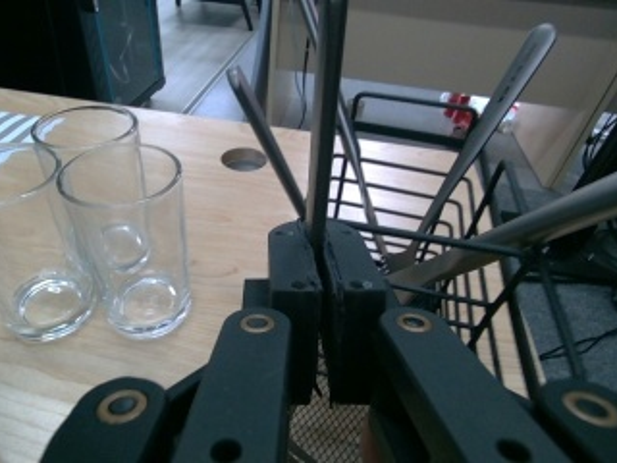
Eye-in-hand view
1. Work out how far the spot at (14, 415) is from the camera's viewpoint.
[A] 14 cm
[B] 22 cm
B
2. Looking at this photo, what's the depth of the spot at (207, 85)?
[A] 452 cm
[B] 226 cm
B
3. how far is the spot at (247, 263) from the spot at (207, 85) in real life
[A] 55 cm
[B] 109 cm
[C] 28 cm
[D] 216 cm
D
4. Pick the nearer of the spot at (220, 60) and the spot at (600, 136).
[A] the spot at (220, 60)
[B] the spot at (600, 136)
B
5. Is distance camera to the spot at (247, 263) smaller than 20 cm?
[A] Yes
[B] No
B
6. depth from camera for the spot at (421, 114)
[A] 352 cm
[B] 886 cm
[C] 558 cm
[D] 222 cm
D
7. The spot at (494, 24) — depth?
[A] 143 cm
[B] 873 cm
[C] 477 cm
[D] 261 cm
A
